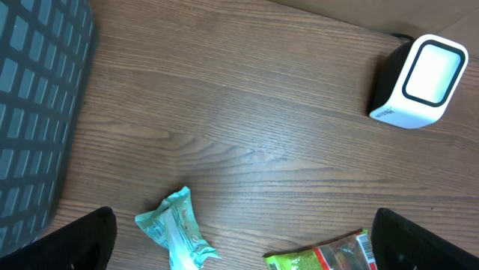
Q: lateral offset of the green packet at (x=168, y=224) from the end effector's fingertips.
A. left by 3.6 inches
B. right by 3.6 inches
A.
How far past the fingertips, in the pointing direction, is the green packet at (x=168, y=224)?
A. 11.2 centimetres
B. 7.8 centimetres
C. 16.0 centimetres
C.
